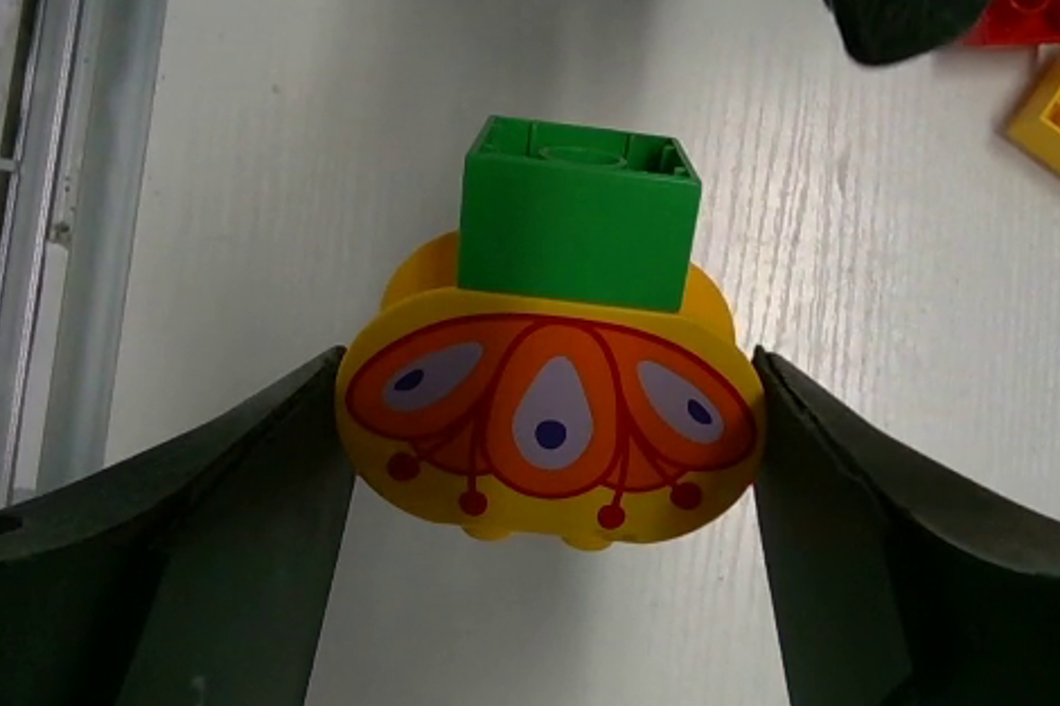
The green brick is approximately 3 cm in width.
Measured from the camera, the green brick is 12 cm away.
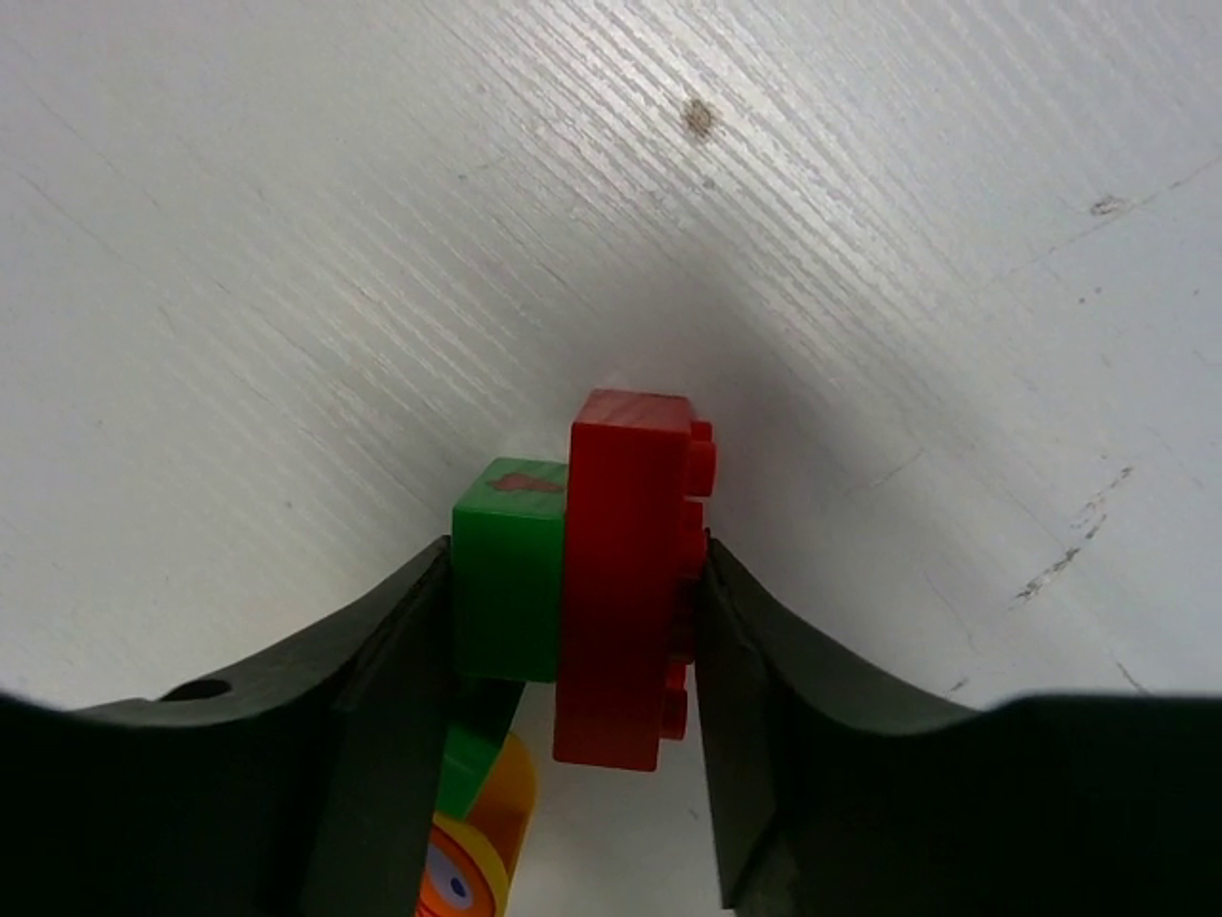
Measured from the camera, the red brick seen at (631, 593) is 13 cm away.
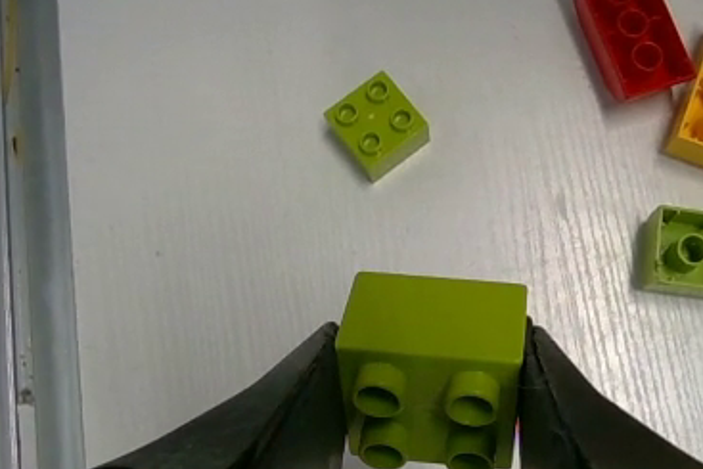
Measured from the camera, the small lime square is 31 cm away.
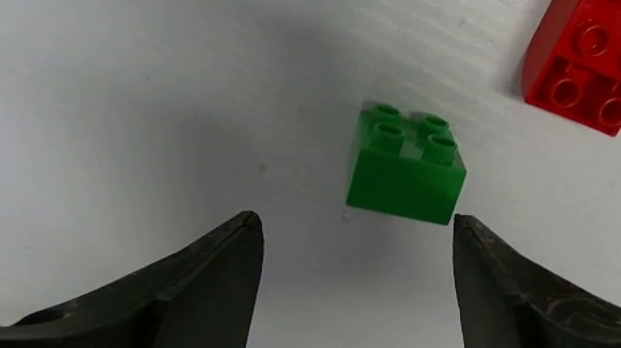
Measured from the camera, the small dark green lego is 15 cm away.
